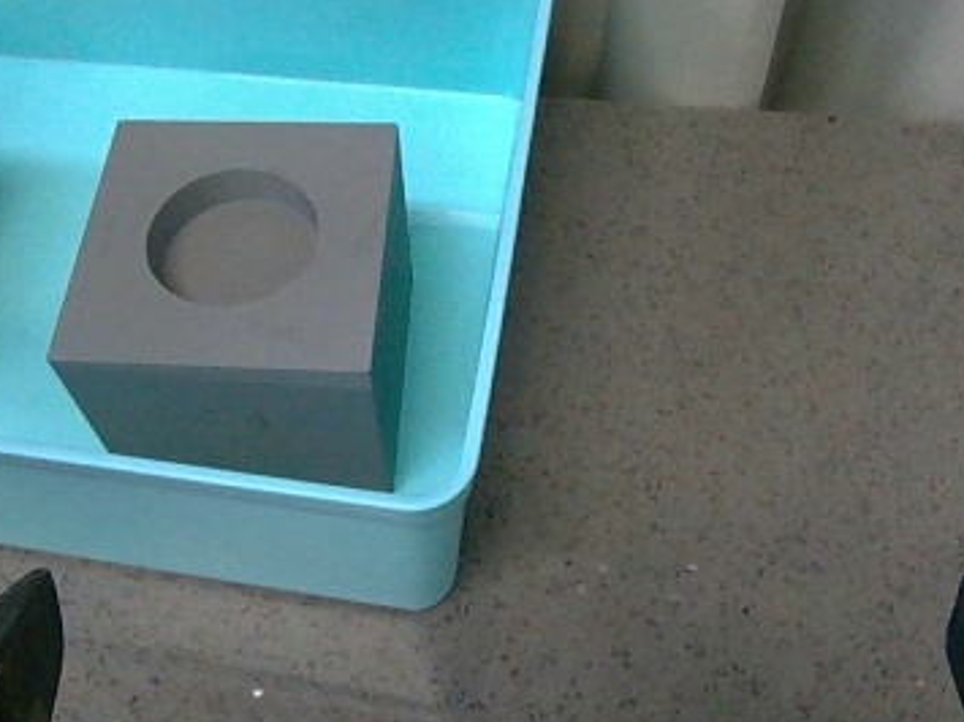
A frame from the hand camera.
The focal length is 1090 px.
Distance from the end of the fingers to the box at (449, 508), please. Roughly 14.7 cm.
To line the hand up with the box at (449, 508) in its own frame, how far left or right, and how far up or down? Right by 0.4 cm, then down by 8.4 cm.
